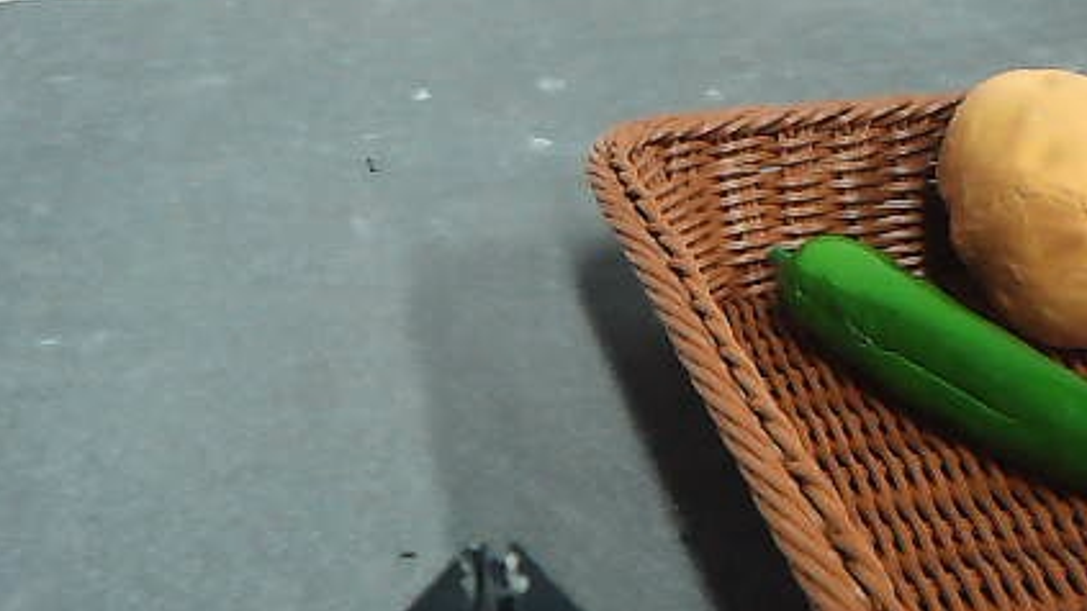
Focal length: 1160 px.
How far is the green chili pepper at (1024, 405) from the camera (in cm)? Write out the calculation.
True span ≈ 2.9 cm
Edge pixels: (997, 455), (1050, 359)
Span in the image = √((1050 - 997)² + (455 - 359)²) = 110 px
Depth = focal length · true span / span in the image = 1160 · 2.9 / 110 = 30.6 cm
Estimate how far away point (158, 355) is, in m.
0.387
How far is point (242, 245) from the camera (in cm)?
45.0
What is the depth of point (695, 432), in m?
0.346
